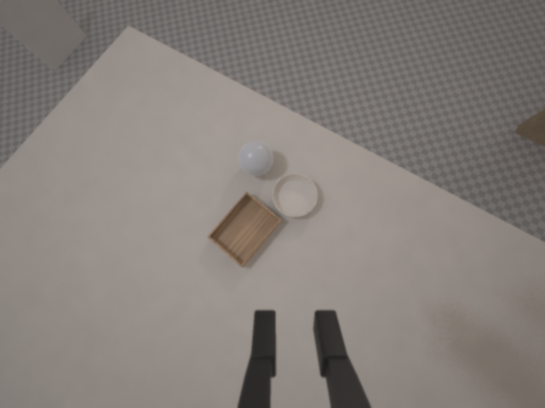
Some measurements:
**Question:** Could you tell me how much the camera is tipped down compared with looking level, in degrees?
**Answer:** 76

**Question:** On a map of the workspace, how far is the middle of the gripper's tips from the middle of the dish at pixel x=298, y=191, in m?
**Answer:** 0.14

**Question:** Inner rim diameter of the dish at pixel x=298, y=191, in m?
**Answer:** 0.07

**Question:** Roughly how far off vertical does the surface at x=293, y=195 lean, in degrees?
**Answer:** 90

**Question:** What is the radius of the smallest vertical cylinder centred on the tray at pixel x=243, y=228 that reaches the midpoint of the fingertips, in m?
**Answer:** 0.11

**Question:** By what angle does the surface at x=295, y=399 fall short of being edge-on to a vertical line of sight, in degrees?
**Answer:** 90

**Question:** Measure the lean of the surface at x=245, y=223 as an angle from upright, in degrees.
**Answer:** 90

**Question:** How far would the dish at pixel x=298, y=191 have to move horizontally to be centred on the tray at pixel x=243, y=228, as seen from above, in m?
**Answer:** 0.10

